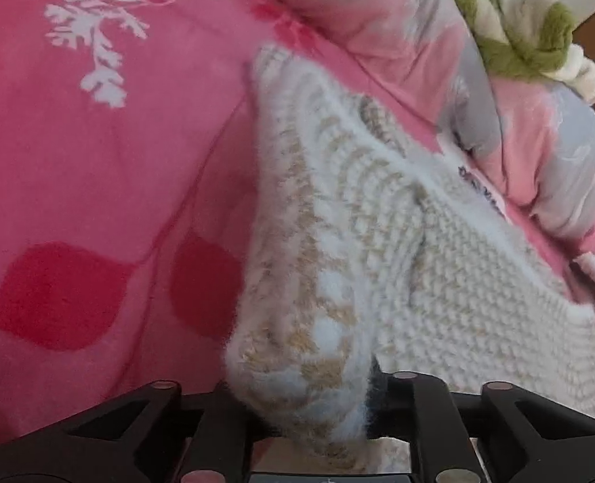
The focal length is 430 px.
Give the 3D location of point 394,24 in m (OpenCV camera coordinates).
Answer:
(0.131, -0.307, 0.543)

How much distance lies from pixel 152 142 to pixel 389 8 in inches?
18.38

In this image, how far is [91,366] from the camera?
0.436 ft

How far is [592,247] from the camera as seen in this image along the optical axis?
2.799ft

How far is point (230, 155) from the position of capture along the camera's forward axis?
0.237 m

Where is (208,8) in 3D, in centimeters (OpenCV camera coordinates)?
(-9.1, -22.9, 37.5)

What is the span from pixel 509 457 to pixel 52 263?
0.147 metres

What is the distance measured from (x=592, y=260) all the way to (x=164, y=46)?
85.1 centimetres

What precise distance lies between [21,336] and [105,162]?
0.273 ft

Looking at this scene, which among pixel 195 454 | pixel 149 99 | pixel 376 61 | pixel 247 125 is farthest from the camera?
pixel 376 61

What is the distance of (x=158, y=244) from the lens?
0.170 m

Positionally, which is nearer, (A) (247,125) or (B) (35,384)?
(B) (35,384)

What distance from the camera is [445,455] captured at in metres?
0.064

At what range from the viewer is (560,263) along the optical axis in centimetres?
80.9

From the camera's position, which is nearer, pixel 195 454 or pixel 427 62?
pixel 195 454

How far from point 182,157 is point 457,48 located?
20.98 inches

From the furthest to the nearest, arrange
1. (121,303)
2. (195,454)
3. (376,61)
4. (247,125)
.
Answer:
(376,61)
(247,125)
(121,303)
(195,454)

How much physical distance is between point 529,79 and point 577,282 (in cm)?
43.5

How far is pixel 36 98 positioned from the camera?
16.0 cm

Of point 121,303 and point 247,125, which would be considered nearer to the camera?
point 121,303

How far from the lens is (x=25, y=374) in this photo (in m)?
0.121

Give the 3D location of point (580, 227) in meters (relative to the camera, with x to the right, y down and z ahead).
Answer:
(0.622, -0.035, 0.806)

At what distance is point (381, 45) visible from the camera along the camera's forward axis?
1.852 ft
